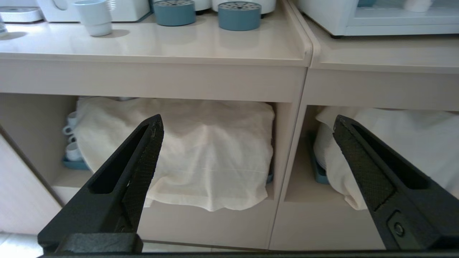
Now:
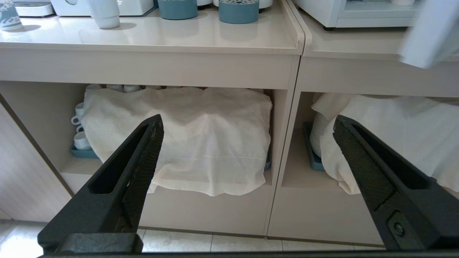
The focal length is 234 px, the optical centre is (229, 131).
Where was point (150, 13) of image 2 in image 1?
[146, 19]
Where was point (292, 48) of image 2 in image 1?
[298, 60]
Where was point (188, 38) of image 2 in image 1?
[184, 47]
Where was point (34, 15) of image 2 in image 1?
[21, 21]
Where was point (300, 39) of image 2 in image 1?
[307, 50]
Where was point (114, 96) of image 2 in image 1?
[108, 105]
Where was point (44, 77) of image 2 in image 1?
[30, 88]
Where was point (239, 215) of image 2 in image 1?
[240, 229]
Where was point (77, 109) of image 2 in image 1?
[69, 119]
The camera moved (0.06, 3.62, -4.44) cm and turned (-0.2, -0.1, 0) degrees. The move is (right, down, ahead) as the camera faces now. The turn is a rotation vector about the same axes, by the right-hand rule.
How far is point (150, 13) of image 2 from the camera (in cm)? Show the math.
In image 1: (146, 19)
Lens distortion: small
Without the rotation = (146, 19) rotated by (0.2, 0.1, 0) degrees = (146, 18)
Disparity in y = 18 - 13 = 5 px, too small to triangulate
Depth ≈ 77.3 cm
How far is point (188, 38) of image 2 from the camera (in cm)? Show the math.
In image 1: (184, 47)
Lens distortion: small
Without the rotation = (184, 47) rotated by (0.2, 0.1, 0) degrees = (184, 46)
Disparity in y = 46 - 38 = 8 px, too small to triangulate
Depth ≈ 56.9 cm
